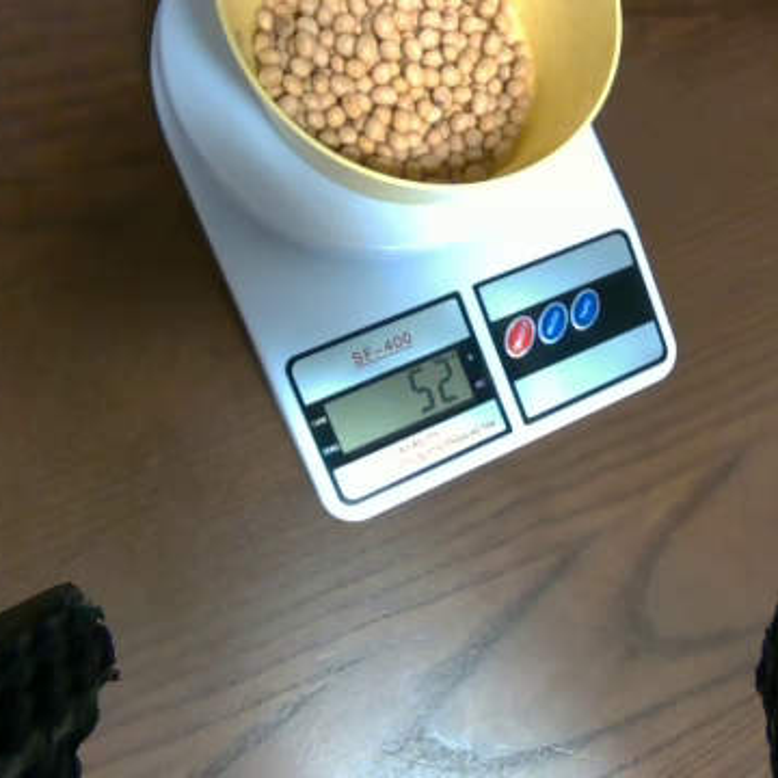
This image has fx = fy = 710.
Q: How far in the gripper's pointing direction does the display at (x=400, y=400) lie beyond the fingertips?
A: 15.1 centimetres ahead.
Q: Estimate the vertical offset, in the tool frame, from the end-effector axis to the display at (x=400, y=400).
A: Go 4.1 centimetres down.
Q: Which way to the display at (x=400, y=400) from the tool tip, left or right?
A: Left, judging by the image.
